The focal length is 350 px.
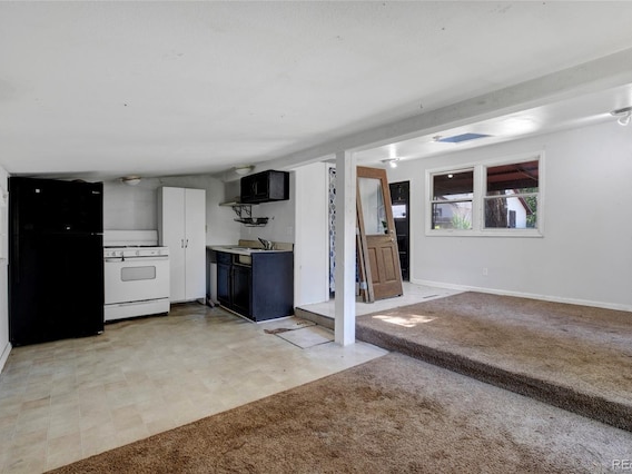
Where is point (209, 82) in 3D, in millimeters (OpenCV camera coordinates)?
(-554, -806, 1855)

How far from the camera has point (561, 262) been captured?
4.74 meters

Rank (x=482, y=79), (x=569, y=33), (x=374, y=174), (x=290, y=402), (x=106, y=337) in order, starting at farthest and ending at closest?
(x=374, y=174) → (x=106, y=337) → (x=290, y=402) → (x=482, y=79) → (x=569, y=33)

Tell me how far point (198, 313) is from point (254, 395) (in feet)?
9.69

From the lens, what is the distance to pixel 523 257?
512 centimetres

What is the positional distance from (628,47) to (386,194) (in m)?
3.86

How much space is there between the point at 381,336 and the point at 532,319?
1.82 m

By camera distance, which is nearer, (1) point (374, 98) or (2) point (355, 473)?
(2) point (355, 473)

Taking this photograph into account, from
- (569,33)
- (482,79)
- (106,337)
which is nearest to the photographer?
(569,33)

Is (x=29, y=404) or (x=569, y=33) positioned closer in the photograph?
(x=569, y=33)

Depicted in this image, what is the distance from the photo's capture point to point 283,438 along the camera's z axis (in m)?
2.11

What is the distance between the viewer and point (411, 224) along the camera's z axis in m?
6.67

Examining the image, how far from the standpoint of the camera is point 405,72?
1.89 metres

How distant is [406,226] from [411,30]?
562cm

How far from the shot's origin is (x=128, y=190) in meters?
5.64

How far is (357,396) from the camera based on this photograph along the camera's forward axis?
2610mm

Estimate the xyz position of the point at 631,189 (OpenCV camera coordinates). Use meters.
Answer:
(3.88, -0.58, 4.18)

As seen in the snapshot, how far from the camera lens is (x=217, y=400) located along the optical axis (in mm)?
2617

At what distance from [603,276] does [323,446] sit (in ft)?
14.5

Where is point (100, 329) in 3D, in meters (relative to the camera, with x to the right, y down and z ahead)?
(-2.54, 1.10, 4.23)

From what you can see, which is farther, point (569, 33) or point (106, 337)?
point (106, 337)

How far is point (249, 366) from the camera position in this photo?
10.6ft

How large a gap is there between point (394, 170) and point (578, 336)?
14.4 feet
